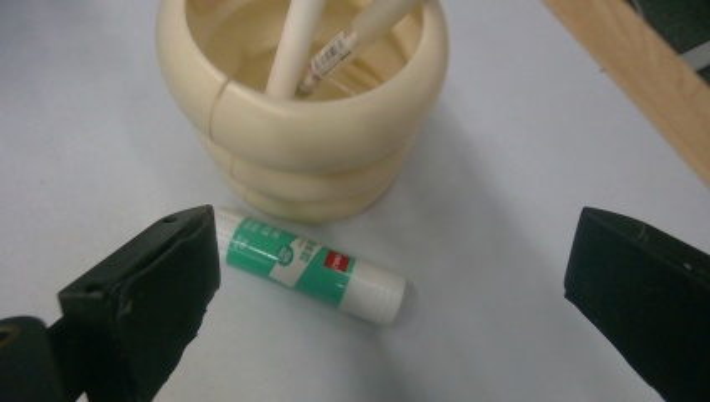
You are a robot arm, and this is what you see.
Say the depth of the white pen at (332, 57). Measure in cm. Round it. Say it as you would aloud. -> Fourteen centimetres
What depth would a depth sensor at the camera report for the round white cap at (374, 295), in cm? Round it. Say it as you would aloud. -> Sixteen centimetres
I'm wondering whether the round white cap at (374, 295) is less wide than 6 centimetres. True or false? -> True
